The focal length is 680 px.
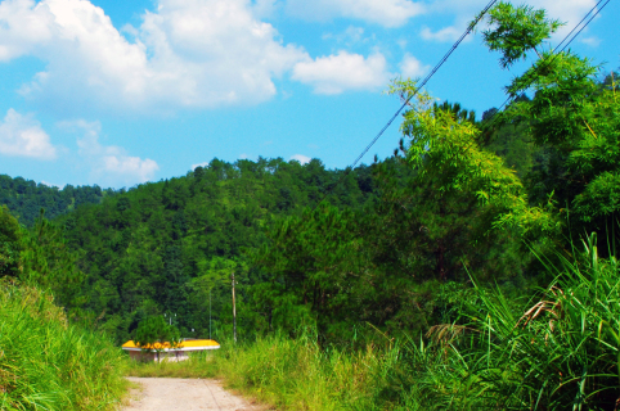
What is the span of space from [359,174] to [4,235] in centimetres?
2818

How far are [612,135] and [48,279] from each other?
27987 mm

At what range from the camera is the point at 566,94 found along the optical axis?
10.7 meters

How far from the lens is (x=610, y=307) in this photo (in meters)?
4.57

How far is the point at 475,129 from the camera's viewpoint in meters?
13.4

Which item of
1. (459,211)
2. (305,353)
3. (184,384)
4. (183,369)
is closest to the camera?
(305,353)

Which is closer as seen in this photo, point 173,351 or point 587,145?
point 587,145

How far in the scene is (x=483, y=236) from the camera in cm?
1463

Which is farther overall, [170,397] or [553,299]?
[170,397]

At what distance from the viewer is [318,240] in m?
26.2

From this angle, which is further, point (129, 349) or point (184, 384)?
point (129, 349)

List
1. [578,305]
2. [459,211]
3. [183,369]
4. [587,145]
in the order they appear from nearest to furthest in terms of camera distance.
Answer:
[578,305], [587,145], [459,211], [183,369]

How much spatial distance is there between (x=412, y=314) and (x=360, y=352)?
3569 mm

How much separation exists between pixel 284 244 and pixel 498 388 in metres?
22.7

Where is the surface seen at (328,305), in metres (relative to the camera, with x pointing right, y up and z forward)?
(0.60, -3.61, 24.37)

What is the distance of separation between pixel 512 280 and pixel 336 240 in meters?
11.1

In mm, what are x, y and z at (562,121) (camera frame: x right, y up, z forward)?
(3459, 1128, 10323)

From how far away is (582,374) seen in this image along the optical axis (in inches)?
170

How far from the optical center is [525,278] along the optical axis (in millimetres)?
11334

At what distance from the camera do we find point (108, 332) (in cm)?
1545

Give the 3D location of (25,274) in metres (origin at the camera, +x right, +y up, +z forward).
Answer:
(-9.97, -2.39, 22.45)

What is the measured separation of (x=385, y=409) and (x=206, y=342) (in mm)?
63904

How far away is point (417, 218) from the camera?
16718mm
